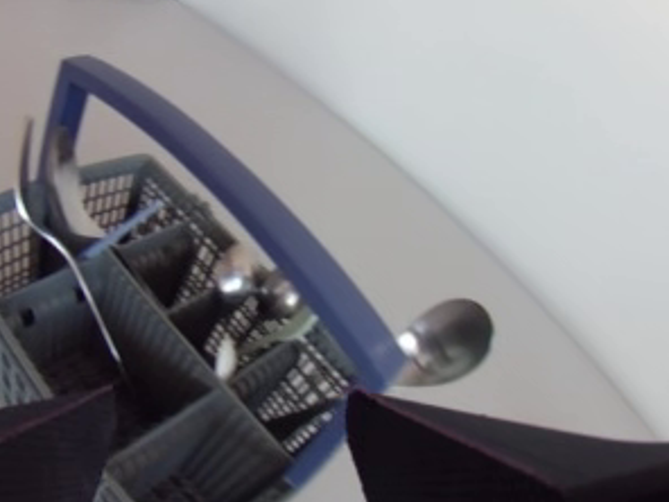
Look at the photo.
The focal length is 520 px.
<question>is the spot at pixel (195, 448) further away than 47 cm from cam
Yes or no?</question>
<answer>no</answer>
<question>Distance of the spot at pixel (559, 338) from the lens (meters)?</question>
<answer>The camera is 0.639 m from the spot at pixel (559, 338).</answer>
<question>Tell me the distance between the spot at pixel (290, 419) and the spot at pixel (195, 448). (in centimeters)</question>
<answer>Roughly 6.0 cm in a straight line.</answer>
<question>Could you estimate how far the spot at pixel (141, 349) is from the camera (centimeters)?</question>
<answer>26.1 cm.</answer>
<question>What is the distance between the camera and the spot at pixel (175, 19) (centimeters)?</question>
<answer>Roughly 79.6 cm from the viewpoint.</answer>
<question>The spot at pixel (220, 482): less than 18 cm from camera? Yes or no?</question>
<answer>no</answer>
